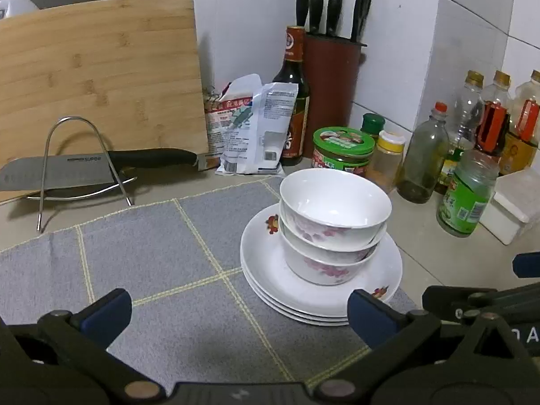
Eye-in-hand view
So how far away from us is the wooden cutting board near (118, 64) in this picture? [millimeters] 403 mm.
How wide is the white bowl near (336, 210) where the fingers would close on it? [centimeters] 10.4 cm.
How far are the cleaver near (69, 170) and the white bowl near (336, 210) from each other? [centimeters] 34.1 cm.
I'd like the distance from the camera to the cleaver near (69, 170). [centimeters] 40.0 cm.
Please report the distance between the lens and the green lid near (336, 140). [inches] 19.9 in.
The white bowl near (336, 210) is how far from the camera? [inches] 13.8 in.
